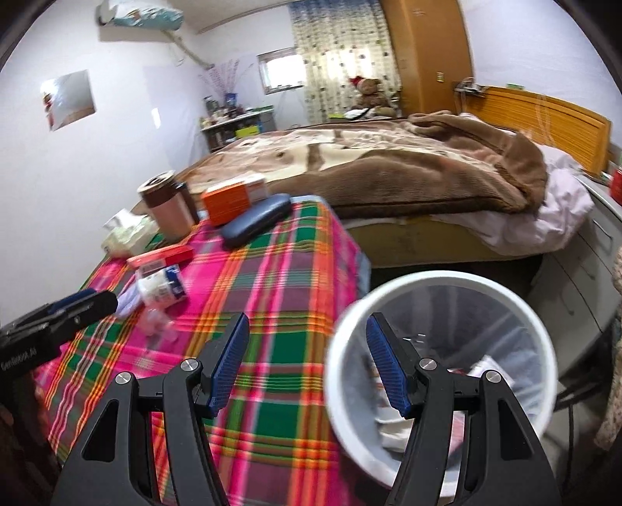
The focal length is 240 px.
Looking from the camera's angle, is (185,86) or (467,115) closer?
(467,115)

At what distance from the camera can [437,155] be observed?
0.569 meters

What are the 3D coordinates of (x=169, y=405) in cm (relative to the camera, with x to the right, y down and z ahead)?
(-4.0, 4.3, 5.2)

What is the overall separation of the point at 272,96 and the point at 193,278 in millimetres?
2676

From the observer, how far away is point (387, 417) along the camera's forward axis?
188 millimetres

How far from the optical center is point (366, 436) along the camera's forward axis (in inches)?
6.19

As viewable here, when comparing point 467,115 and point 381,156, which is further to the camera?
point 467,115

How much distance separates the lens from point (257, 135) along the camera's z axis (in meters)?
1.759

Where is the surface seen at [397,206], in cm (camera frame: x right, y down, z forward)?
(23.7, -13.1, 57.2)

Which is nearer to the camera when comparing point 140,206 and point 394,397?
point 394,397

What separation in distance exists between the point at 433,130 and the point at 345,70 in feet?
5.246

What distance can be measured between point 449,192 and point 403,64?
6.470 ft

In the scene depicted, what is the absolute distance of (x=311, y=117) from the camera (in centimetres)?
230.4

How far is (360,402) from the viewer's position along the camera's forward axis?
19.8cm

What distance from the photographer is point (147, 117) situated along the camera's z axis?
1.387 m

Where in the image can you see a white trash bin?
[443, 358]

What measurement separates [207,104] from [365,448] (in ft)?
9.873

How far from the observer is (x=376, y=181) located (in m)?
0.584
